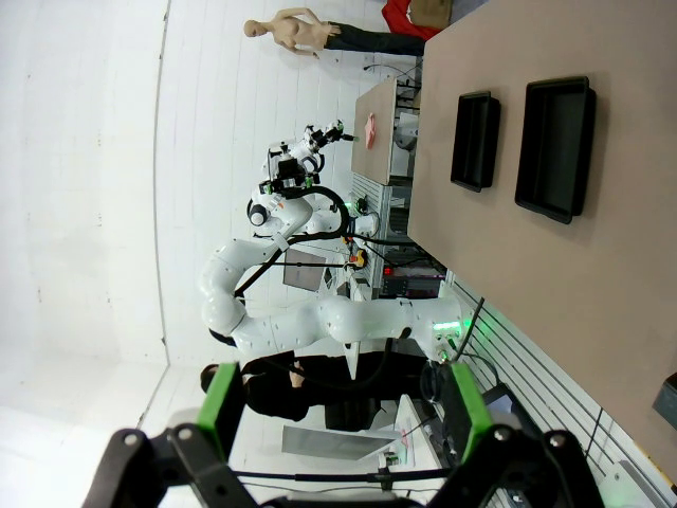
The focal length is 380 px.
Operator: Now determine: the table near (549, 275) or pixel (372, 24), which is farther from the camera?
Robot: pixel (372, 24)
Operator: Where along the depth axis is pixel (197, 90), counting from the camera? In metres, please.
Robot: 2.89 metres
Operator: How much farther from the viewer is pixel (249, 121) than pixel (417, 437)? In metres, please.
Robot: 1.86 metres
